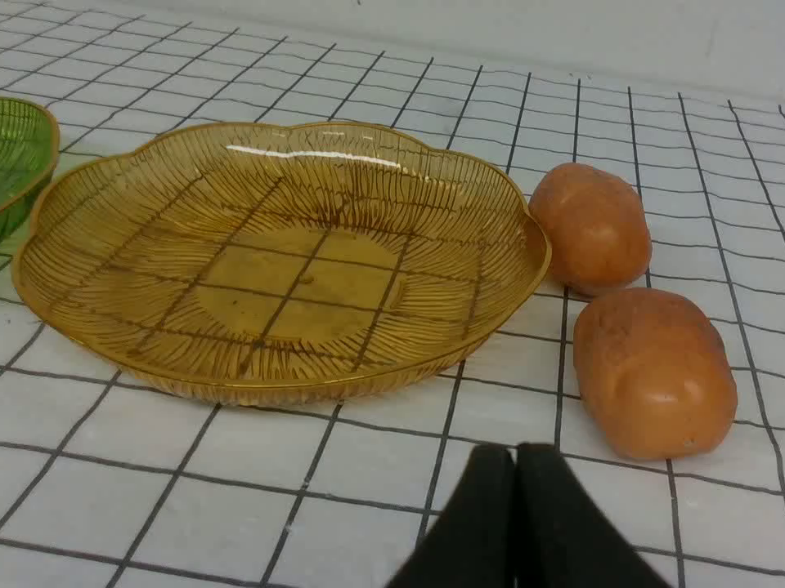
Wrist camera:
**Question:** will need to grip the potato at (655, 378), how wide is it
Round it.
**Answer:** 0.06 metres

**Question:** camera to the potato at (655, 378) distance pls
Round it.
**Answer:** 0.30 metres

